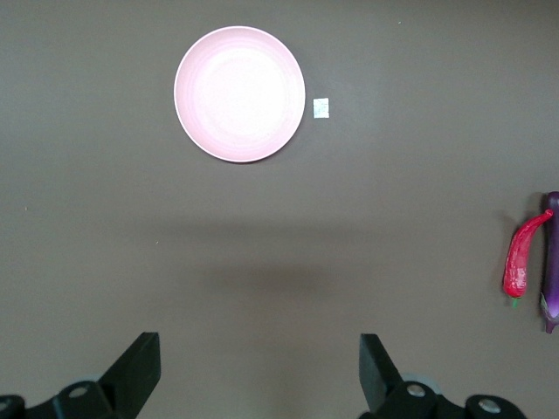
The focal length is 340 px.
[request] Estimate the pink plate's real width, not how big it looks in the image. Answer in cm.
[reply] Approximately 19.8 centimeters
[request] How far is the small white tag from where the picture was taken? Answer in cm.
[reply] Approximately 53.7 centimeters
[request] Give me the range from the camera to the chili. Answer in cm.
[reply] Approximately 56.2 centimeters
